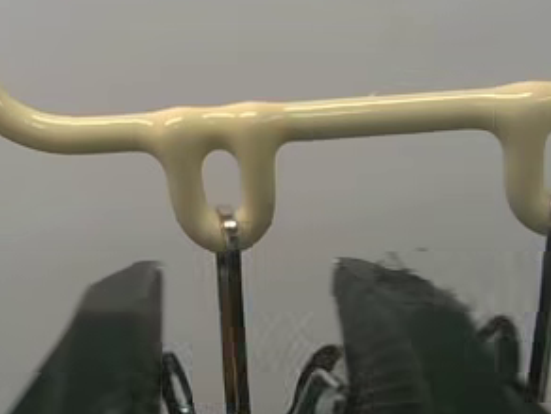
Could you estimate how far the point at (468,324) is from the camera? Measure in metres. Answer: 0.084 metres
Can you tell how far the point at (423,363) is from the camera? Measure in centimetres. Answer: 7.5 centimetres
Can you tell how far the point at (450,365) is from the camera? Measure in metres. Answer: 0.075 metres
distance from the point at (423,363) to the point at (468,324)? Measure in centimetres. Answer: 1.2 centimetres
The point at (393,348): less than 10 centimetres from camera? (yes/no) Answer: Yes
